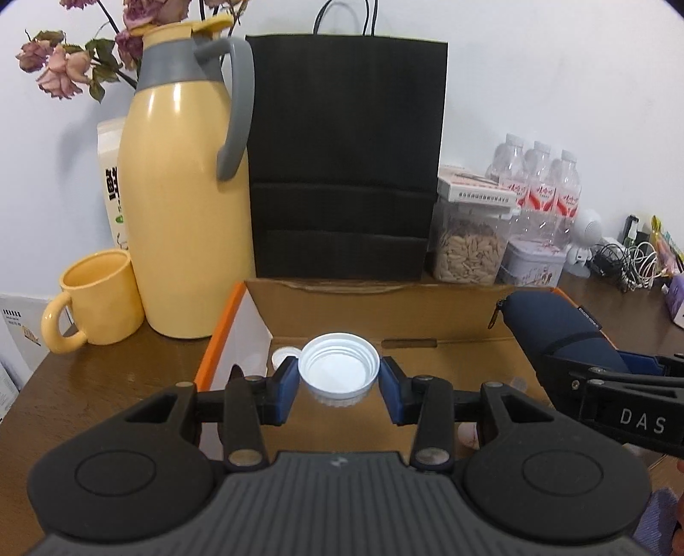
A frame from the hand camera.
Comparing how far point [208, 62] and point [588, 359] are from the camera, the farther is point [208, 62].
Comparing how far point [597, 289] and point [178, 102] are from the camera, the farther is point [597, 289].
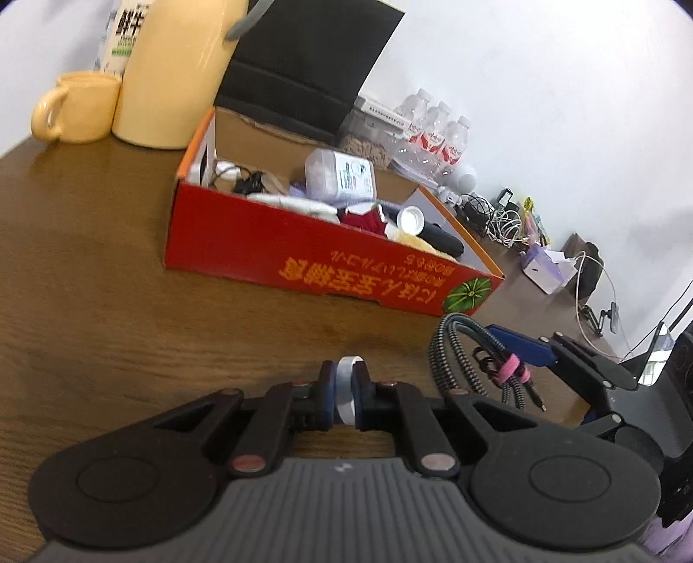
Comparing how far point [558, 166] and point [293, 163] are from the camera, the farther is point [558, 166].
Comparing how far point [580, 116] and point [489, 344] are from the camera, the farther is point [580, 116].
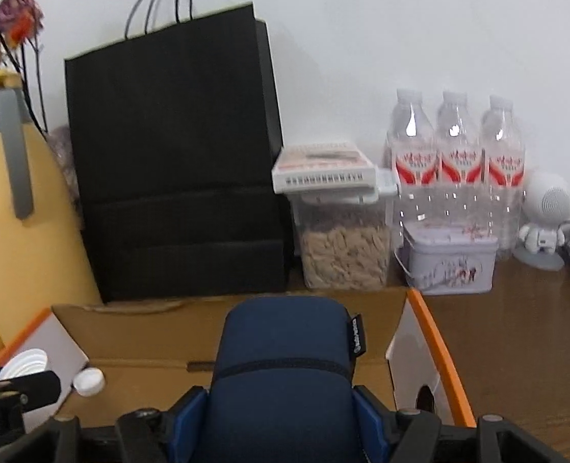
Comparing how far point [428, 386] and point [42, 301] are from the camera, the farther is point [42, 301].
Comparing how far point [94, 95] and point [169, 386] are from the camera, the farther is point [94, 95].
